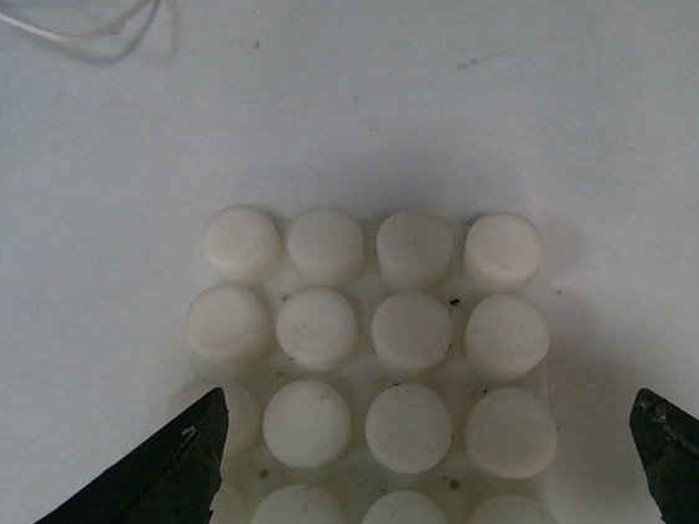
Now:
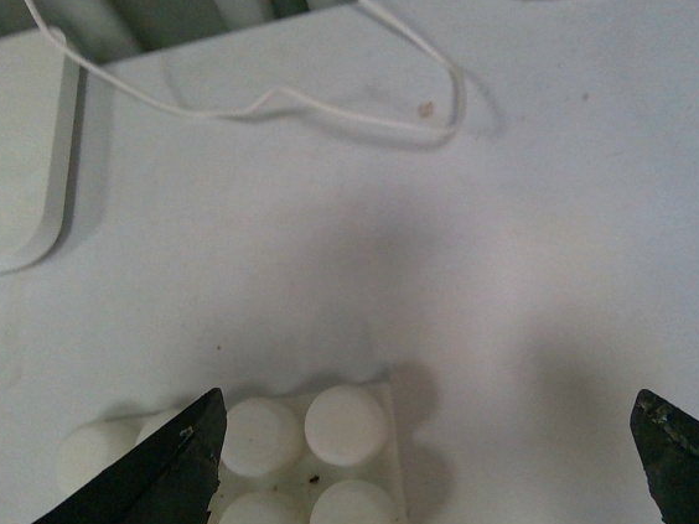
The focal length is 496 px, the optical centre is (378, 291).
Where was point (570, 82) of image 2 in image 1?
[252, 34]
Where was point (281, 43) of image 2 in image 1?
out of view
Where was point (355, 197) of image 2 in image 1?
[14, 94]
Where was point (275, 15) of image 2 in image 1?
out of view
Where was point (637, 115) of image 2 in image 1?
[288, 76]
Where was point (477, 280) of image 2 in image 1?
[72, 189]
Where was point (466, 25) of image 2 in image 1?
out of view
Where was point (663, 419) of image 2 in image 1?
on the gripper
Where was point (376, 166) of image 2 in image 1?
[47, 71]
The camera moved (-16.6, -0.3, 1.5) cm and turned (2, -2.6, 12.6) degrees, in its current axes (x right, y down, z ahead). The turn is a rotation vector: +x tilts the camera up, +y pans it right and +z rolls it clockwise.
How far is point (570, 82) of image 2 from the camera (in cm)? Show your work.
Match in image 1: (252, 34)
Lens distortion: small
With the camera's turn undone = (252, 34) rotated by (-2, 2.6, -12.6) degrees = (228, 89)
Parallax in x = 228 − 570 = -342 px
Pixels from centre = 228 − 378 = -150 px
Depth = (focal length × move right − pixels from centre × move ahead) ÷ parallax = (496 × (-16.6) − (-150) × 1.5) ÷ (-342) = (-8233.6 − (-225)) ÷ (-342) = -8008.6 ÷ (-342) = 23.4 cm
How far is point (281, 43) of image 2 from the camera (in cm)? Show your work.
Match in image 1: out of view, so can't triangulate
Depth by eye ≈ 27.6 cm
